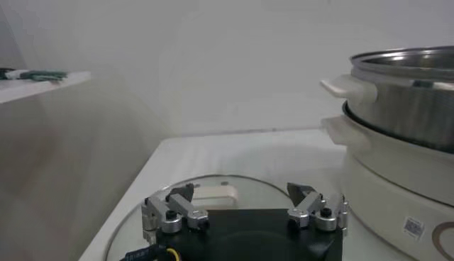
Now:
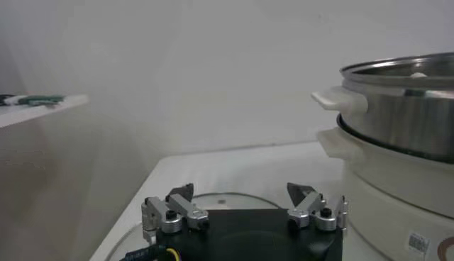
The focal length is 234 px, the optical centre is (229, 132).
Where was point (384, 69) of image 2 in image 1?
[393, 59]
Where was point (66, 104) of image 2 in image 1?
[70, 81]
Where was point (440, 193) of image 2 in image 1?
[439, 181]
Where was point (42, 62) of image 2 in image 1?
[43, 36]
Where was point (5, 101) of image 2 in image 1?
[6, 74]
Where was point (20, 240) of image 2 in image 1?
[22, 213]
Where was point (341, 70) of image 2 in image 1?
[351, 58]
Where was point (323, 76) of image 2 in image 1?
[329, 64]
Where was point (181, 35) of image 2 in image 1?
[188, 14]
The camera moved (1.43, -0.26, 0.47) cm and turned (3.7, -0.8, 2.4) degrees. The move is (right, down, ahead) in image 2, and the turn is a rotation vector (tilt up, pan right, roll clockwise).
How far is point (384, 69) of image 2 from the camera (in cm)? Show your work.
Same point in image 1: (393, 59)
Lens distortion: small
With the camera's turn undone = (393, 59) rotated by (-3.7, 0.8, -2.4) degrees = (392, 68)
Shift in x = 392 − 384 = 8 px, too small to triangulate
Depth by eye ≈ 37.0 cm
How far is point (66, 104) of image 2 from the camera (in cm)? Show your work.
Same point in image 1: (70, 81)
Lens distortion: small
With the camera's turn undone = (70, 81) rotated by (-3.7, 0.8, -2.4) degrees = (75, 103)
Shift in x = 75 − 66 = 9 px, too small to triangulate
Depth by eye ≈ 45.6 cm
